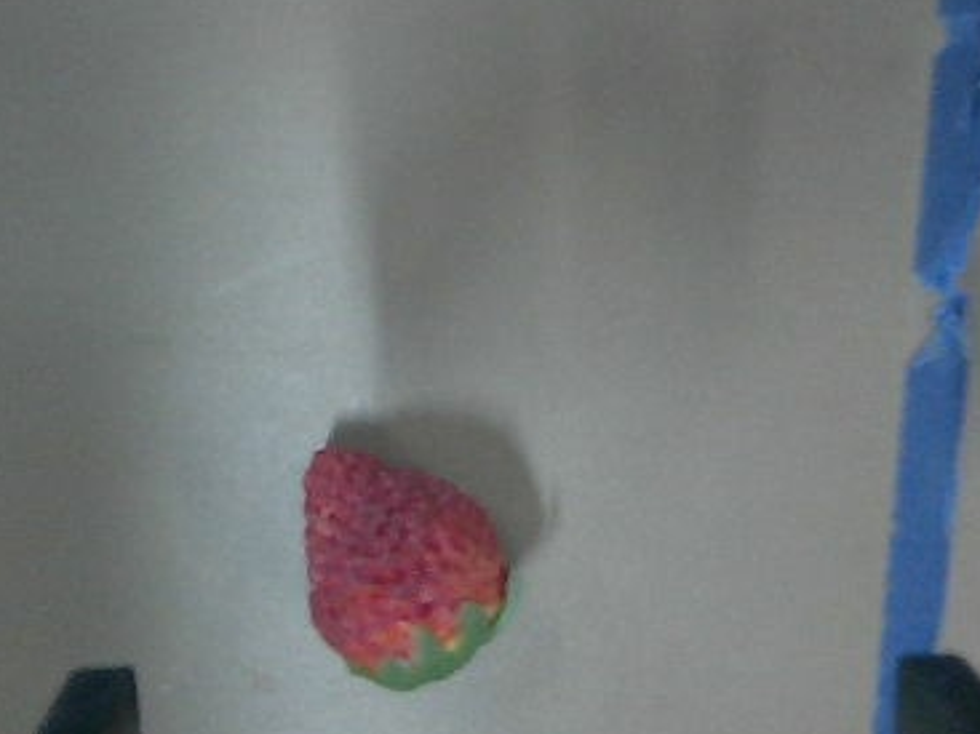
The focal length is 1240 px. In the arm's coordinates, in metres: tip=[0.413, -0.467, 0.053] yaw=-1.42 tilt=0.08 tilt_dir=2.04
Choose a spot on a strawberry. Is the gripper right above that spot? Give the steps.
Strawberry: at (401, 548)
Spot straight below the gripper: (511, 593)
Gap right in the image ≈ -0.017 m
Gap up in the image ≈ 0.010 m
Image right, in the arm's axes = (cos(yaw), sin(yaw)) = (cos(-1.42), sin(-1.42)) = (0.150, -0.989)
Image up, in the arm's axes = (-sin(yaw), cos(yaw)) = (0.989, 0.150)
Move = gap right * image right + gap up * image up = -0.017 * (0.150, -0.989) + 0.010 * (0.989, 0.150) = (0.007, 0.018) m
Target = tip + move = (0.413, -0.467) + (0.007, 0.018) = (0.420, -0.449) m
Length of the move = sqrt(0.007^2 + 0.018^2) = 0.019 m
Lined up (within 0.02 m)? 0.019 < 0.02, so yes
